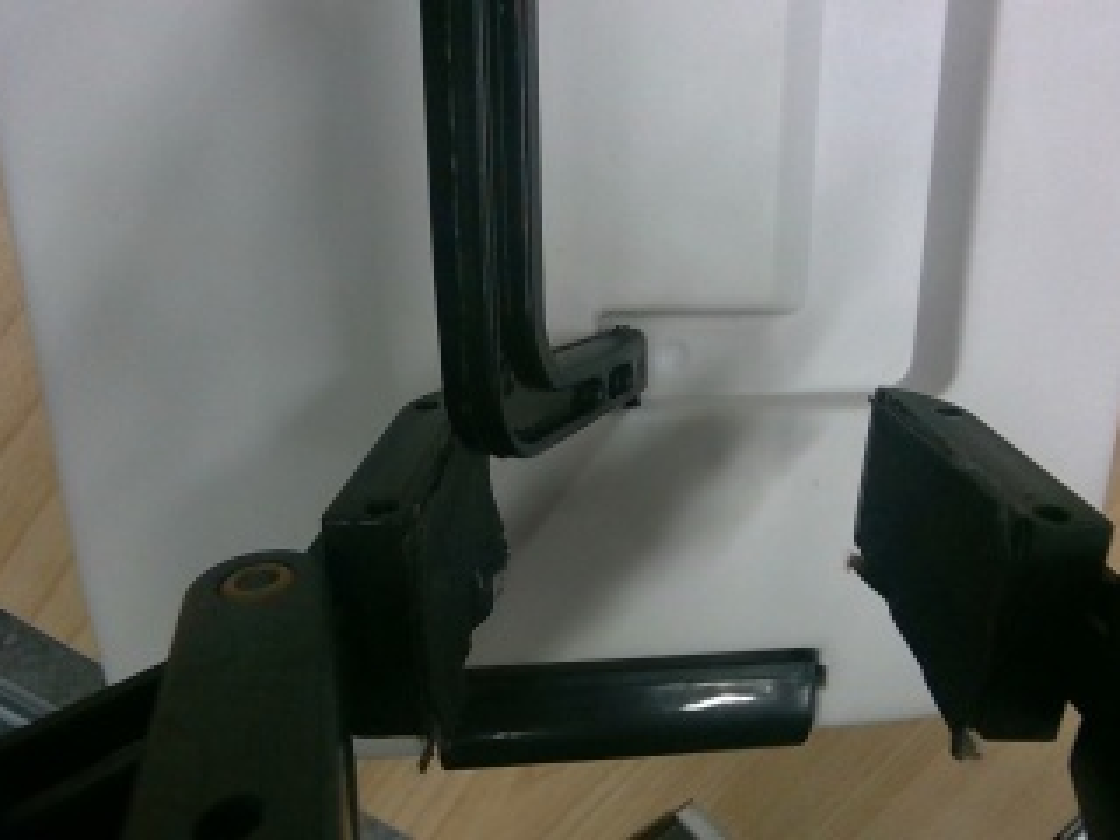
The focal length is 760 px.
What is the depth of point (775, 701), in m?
0.137
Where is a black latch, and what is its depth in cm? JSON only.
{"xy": [635, 701], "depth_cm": 13.5}
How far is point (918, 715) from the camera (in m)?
0.145
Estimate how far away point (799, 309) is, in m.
0.127
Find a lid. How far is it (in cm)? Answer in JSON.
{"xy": [218, 260], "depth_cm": 11.4}
